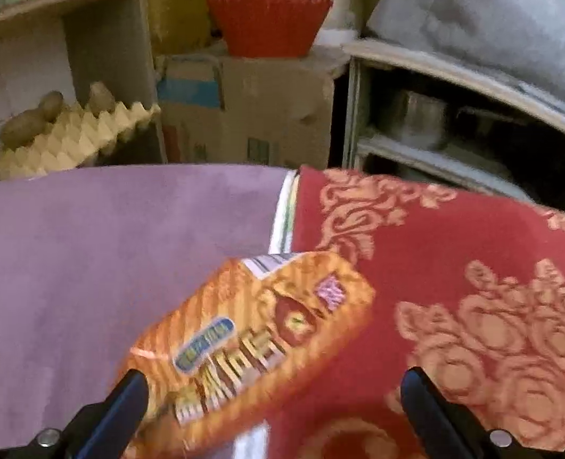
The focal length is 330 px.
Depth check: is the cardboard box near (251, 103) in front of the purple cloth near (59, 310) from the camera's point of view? No
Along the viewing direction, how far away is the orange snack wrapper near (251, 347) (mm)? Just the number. 118
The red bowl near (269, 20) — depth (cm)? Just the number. 47.7
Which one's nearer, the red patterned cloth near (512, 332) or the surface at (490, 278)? red patterned cloth near (512, 332)
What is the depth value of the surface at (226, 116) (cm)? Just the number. 54.1
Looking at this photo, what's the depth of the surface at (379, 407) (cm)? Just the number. 12.1
